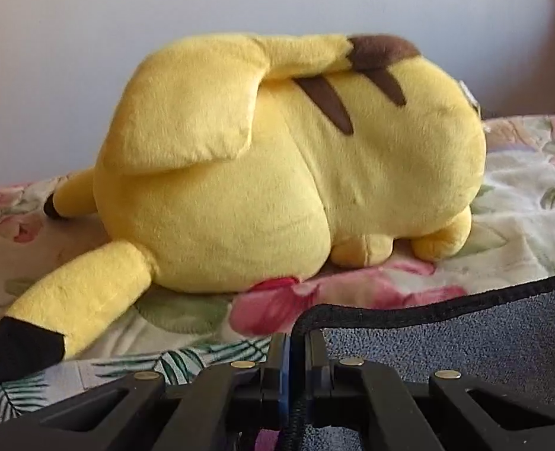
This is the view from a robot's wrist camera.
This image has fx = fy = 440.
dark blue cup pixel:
Not visible.
